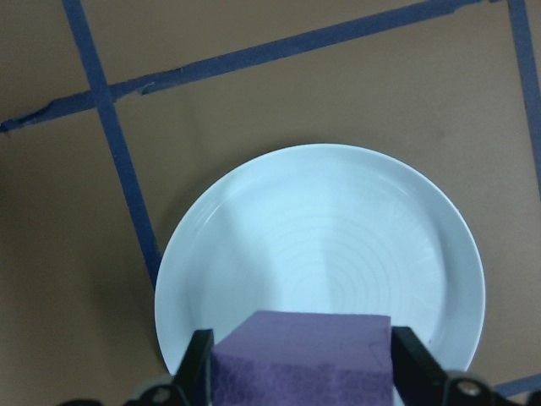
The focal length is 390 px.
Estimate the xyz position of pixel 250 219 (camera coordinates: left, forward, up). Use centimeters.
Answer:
(1.4, 23.4, -1.0)

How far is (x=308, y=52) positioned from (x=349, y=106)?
3.9 centimetres

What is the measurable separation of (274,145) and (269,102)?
25 millimetres

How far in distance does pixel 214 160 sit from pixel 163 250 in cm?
6.4

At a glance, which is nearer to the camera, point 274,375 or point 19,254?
point 274,375

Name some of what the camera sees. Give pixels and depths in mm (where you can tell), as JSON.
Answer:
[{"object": "purple block", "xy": [304, 339]}, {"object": "light blue plate", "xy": [338, 236], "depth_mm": 237}]

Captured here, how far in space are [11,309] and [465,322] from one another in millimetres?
279

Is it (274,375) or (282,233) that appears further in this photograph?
(282,233)

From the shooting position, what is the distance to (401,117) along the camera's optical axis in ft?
0.764

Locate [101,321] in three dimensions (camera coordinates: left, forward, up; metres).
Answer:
(0.107, 0.243, -0.074)

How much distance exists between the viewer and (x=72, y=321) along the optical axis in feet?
0.795

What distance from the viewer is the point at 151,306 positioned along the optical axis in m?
0.243

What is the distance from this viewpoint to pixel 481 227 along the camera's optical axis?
0.244m

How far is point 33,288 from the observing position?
0.783 ft

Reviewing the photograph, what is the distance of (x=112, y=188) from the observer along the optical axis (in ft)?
0.763

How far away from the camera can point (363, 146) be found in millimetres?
235

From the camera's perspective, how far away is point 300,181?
0.232 meters
